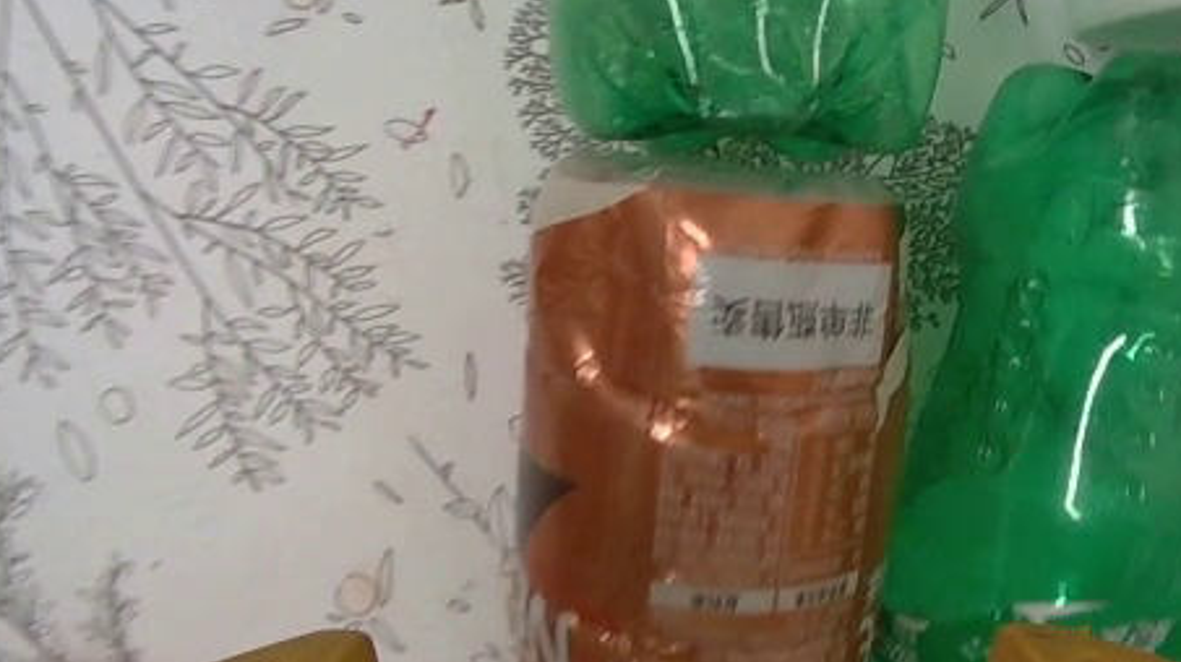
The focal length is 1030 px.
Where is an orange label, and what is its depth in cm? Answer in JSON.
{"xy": [718, 353], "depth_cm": 12.8}
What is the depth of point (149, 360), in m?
0.186
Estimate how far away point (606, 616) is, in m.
0.139
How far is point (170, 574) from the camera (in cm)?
18.9
